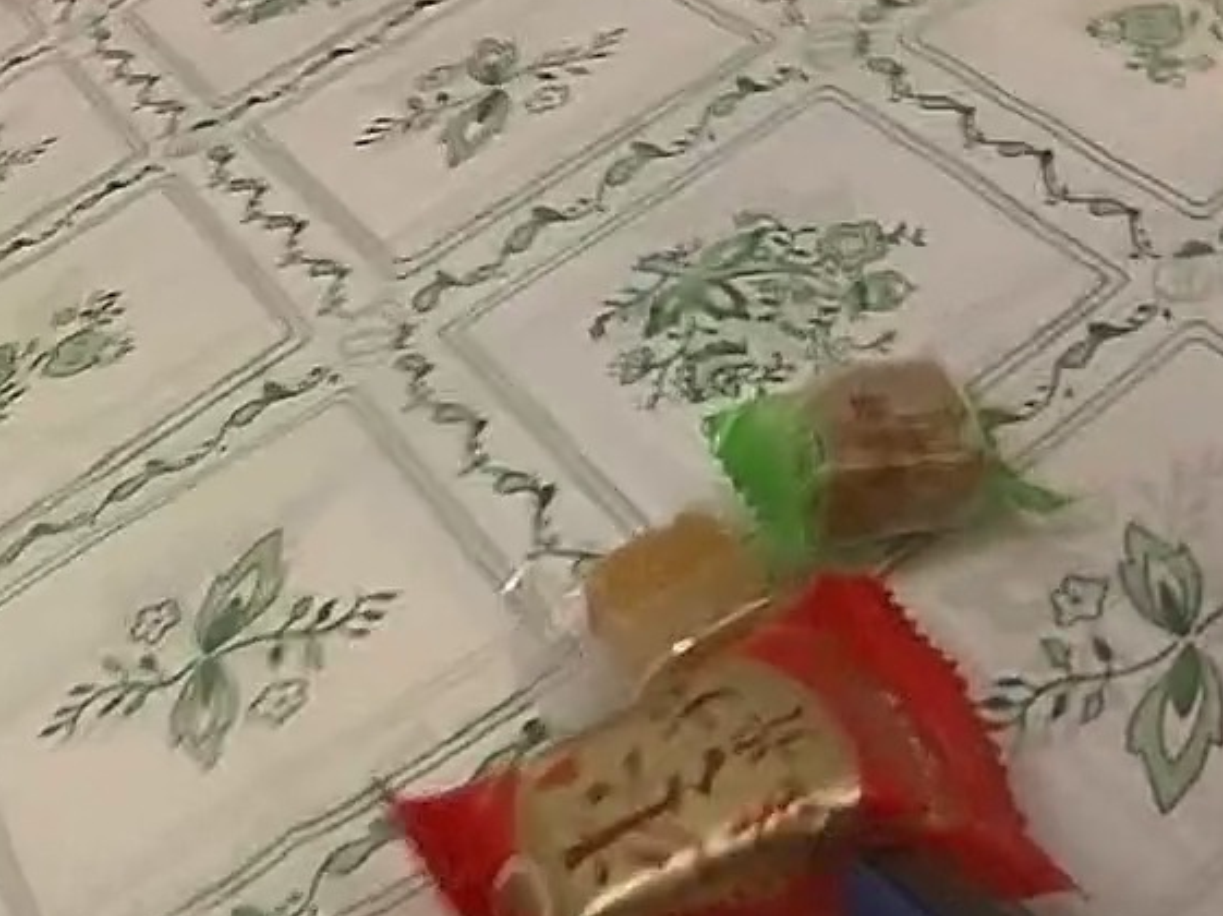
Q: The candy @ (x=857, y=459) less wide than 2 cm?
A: Nope.
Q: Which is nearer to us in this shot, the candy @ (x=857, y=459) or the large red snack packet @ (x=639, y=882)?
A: The large red snack packet.
